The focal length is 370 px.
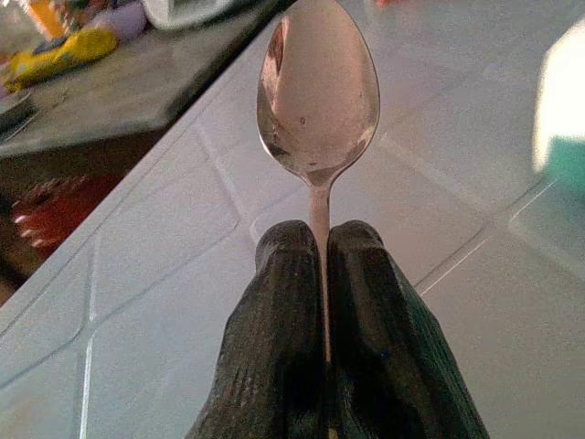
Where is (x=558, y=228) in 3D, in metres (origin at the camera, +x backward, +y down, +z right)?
(-0.155, 0.006, 0.112)

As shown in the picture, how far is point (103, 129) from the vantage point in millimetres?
511

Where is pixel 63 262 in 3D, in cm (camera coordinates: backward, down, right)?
(-26.9, 3.6, -16.6)

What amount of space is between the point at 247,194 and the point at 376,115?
143 millimetres

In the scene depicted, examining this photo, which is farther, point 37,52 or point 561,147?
point 37,52

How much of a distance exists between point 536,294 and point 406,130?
0.136 m

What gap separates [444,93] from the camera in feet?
0.853

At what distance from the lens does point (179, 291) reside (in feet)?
0.673

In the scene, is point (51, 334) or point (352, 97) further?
point (51, 334)

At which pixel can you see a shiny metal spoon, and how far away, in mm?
(318, 86), 119 mm

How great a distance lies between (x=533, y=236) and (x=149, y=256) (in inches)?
8.31

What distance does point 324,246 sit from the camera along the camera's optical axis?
0.322 feet

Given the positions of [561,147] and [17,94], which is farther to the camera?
[17,94]

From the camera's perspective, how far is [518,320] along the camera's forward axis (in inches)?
5.28

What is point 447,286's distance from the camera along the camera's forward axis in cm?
15.4

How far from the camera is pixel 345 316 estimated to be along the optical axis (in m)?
0.067

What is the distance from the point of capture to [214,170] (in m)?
0.290

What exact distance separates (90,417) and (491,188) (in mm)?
217
